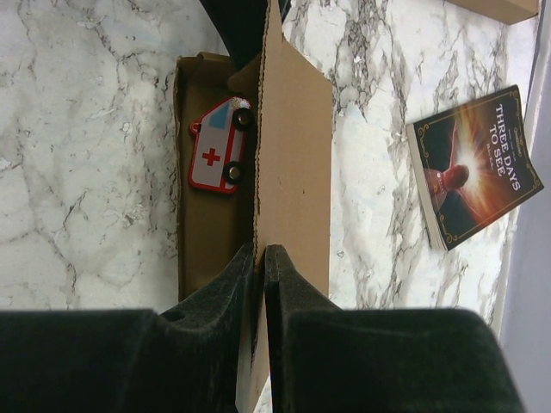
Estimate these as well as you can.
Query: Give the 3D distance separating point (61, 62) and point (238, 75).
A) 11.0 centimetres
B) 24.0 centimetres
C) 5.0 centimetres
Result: A
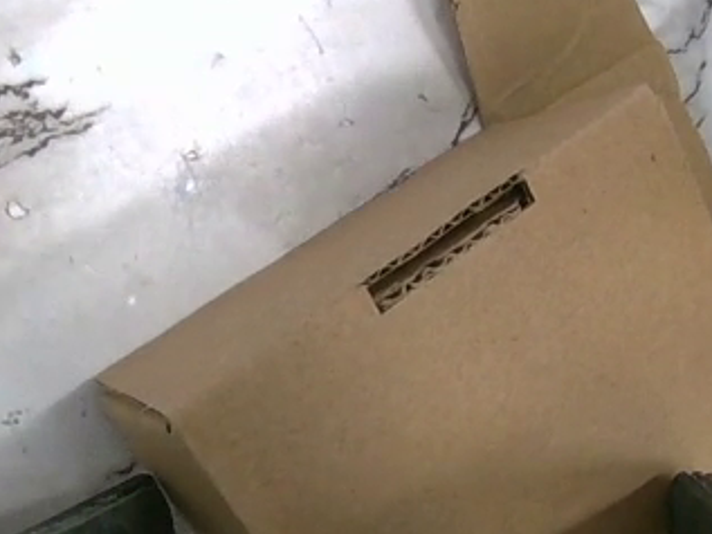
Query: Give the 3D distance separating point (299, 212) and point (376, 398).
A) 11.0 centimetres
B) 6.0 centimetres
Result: B
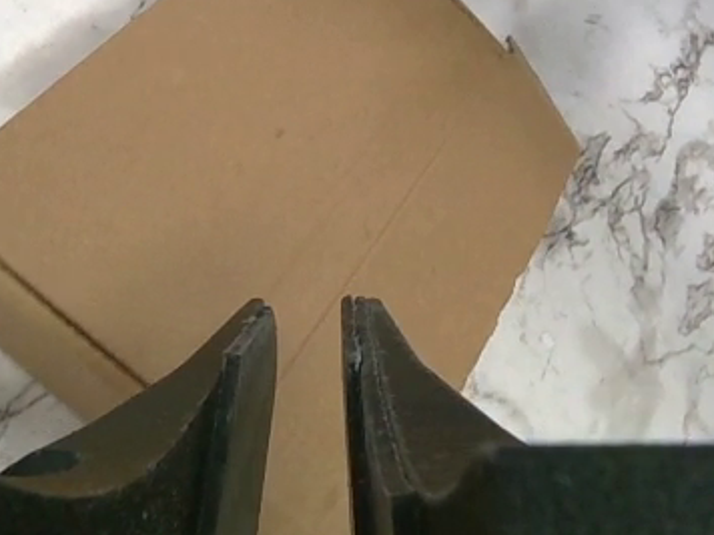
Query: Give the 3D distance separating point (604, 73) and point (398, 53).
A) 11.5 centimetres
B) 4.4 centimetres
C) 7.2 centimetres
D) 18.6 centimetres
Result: D
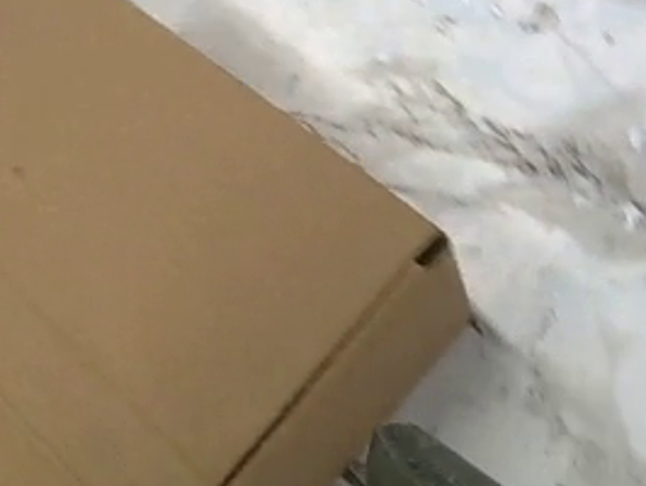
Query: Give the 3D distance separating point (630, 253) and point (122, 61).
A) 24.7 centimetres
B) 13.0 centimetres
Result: B
